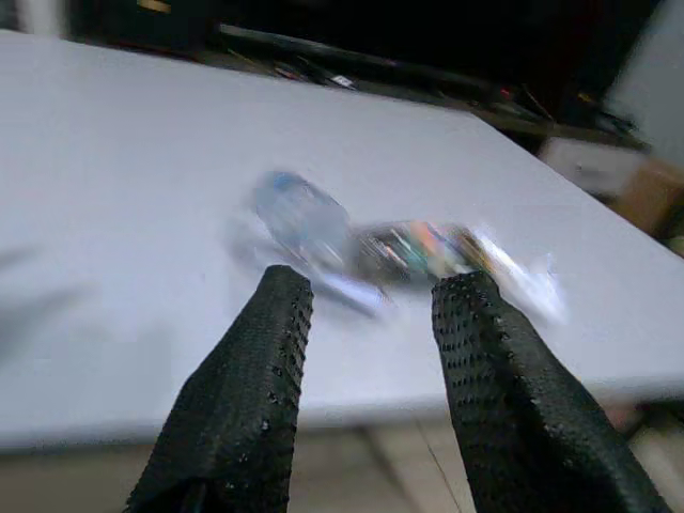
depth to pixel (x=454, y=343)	9.0 centimetres
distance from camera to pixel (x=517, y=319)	7.7 centimetres
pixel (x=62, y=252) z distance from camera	28.4 centimetres
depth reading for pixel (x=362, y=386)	24.7 centimetres
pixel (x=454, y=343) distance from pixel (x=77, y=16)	124.7 centimetres
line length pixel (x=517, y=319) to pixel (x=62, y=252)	29.8 centimetres
